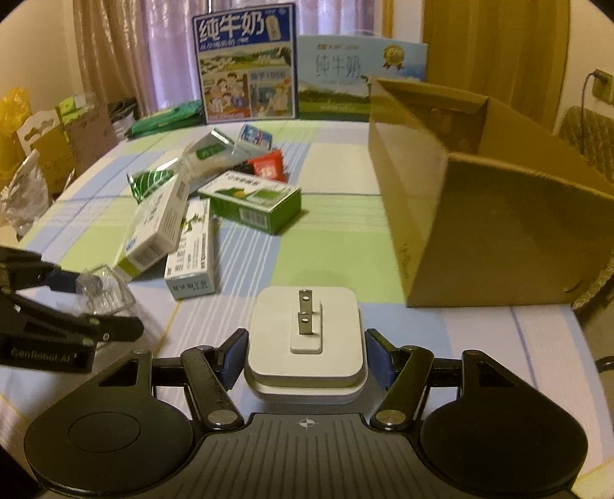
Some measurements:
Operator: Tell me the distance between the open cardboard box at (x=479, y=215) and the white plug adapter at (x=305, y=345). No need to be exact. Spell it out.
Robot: One hundred thirty-two millimetres.
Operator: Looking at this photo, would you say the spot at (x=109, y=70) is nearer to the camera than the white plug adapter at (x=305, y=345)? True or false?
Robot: False.
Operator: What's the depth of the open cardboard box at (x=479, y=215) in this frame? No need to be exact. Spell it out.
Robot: One hundred fifty-five millimetres.
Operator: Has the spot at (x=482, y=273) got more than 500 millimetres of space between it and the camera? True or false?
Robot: False.
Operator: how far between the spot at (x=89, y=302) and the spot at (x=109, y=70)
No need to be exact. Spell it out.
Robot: One thousand nine hundred forty-seven millimetres.
